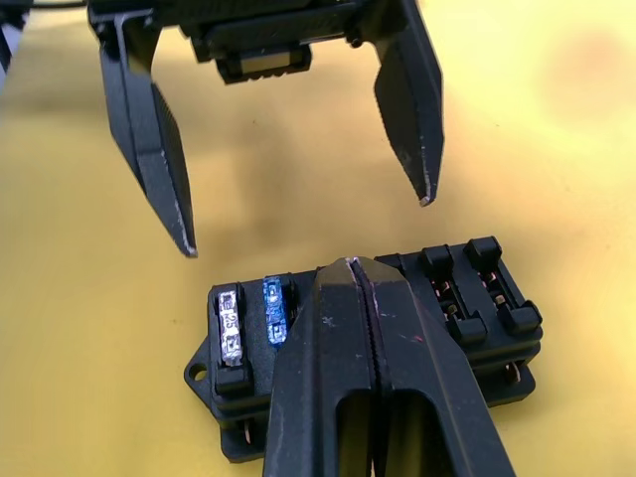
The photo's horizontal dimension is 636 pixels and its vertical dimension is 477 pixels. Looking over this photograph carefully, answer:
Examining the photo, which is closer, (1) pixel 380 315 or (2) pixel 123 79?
(1) pixel 380 315

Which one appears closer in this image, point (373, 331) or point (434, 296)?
point (373, 331)

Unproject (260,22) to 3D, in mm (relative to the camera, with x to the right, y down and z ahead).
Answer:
(-18, -73, 132)

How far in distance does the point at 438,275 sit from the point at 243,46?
106 millimetres

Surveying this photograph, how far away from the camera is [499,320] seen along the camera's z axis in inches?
4.47

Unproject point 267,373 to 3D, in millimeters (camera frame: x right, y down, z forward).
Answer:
(-13, 37, 105)

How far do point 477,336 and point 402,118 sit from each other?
0.074 m

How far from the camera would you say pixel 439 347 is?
6.3cm

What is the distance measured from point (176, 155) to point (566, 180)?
0.166 metres

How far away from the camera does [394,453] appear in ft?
0.203

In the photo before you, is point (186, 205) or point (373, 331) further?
point (186, 205)

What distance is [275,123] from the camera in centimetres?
19.3

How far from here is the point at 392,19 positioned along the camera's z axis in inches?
5.22

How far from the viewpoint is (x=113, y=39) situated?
122mm

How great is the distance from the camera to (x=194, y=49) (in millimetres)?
142

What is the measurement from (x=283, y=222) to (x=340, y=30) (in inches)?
3.01

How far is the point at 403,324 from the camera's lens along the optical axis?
0.216 ft

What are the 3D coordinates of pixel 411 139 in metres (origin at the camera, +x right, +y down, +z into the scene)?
(0.032, -0.032, 0.128)

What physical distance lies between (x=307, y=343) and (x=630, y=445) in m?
0.109

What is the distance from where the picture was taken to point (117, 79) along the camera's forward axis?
11.8 centimetres

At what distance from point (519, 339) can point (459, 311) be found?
1.8 centimetres
